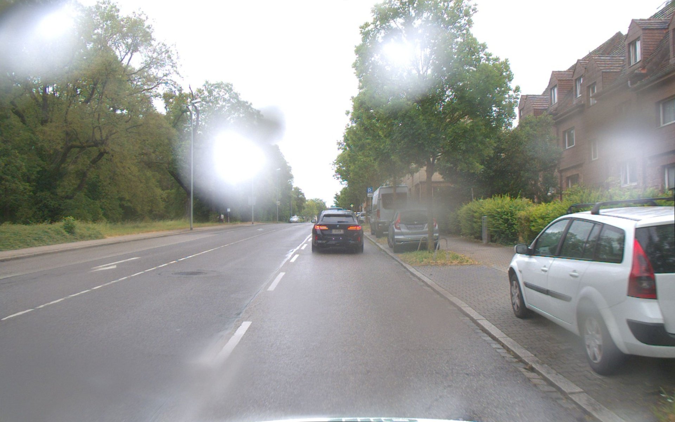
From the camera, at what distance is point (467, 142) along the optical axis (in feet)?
55.2

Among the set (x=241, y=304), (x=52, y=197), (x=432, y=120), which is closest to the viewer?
(x=241, y=304)

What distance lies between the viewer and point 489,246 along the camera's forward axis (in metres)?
20.4

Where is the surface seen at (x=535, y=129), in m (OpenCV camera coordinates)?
(9.09, -3.50, 26.76)

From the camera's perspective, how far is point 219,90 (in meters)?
77.9

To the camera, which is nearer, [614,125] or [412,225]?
[412,225]

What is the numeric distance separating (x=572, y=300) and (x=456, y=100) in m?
11.6

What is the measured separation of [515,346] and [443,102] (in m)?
11.3

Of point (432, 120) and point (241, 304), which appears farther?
point (432, 120)

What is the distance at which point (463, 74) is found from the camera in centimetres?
1656

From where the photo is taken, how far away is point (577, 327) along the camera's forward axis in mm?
6063

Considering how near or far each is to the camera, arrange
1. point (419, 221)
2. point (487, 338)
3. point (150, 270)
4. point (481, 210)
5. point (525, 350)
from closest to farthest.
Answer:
1. point (525, 350)
2. point (487, 338)
3. point (150, 270)
4. point (419, 221)
5. point (481, 210)

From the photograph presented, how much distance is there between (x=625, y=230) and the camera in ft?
15.9

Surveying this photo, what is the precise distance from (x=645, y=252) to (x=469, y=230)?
20.3m

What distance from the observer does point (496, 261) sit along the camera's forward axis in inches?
598

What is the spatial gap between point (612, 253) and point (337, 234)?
14.7 metres

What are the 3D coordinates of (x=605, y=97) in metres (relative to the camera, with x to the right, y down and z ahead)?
(13.16, -5.27, 28.41)

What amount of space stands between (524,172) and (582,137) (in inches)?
261

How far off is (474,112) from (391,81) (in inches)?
126

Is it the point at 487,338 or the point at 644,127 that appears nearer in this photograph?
the point at 487,338

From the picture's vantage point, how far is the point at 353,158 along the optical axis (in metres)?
45.0

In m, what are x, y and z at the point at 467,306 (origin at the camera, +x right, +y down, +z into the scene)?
(1.97, 1.49, 9.00)

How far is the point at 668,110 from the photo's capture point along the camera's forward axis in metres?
24.1
